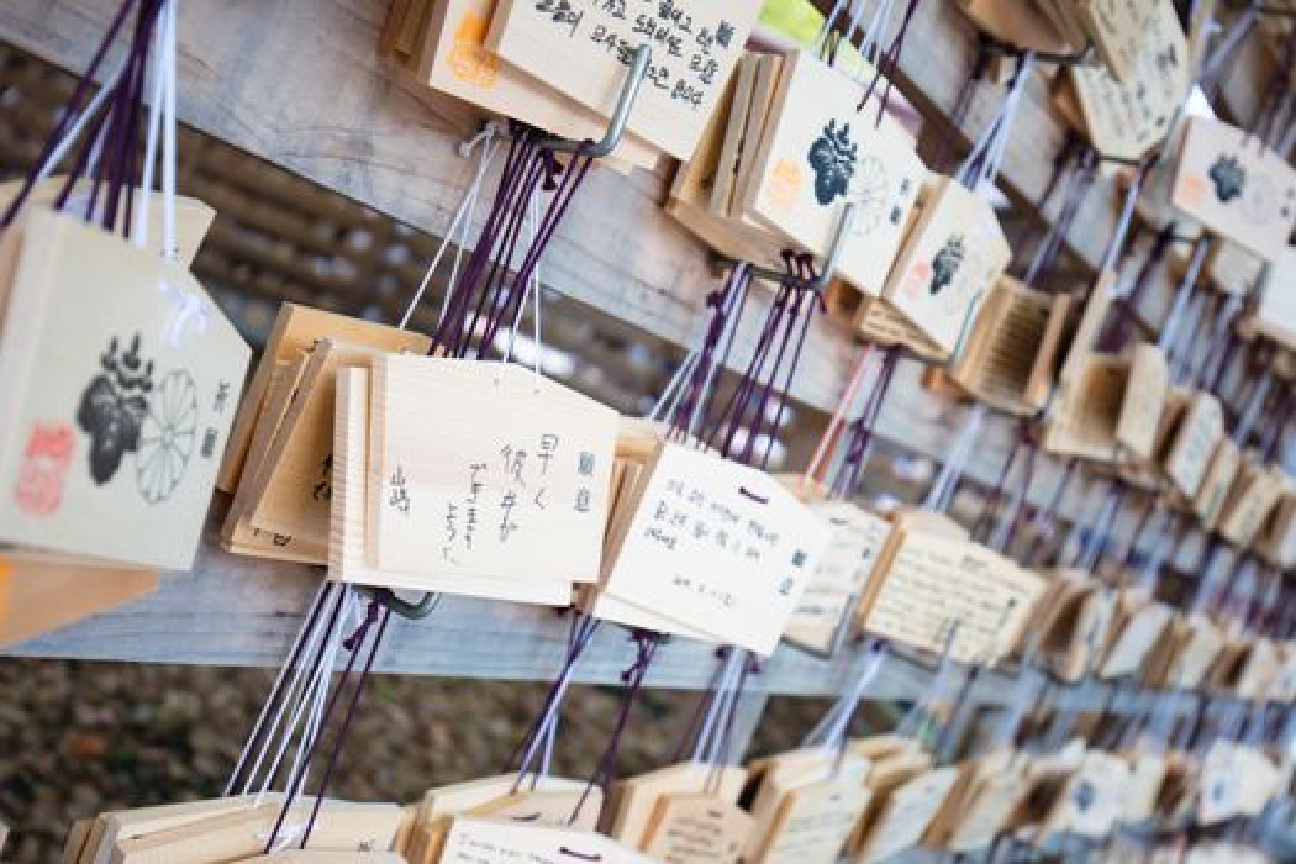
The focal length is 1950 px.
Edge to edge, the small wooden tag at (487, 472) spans 11.0 cm.
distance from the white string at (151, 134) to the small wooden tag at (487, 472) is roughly 21.1 cm
